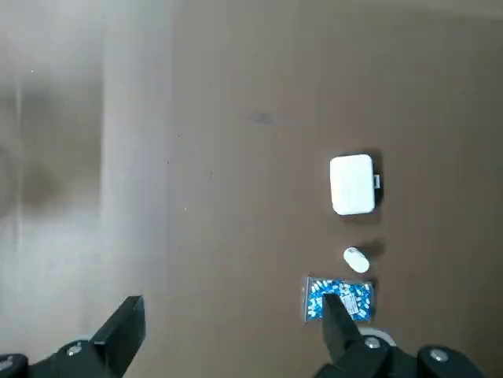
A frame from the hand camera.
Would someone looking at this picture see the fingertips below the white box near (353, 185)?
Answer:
Yes.
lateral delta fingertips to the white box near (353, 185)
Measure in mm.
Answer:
Something like 190 millimeters to the right.
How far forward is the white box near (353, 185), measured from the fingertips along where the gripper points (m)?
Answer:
I'd say 0.401 meters.
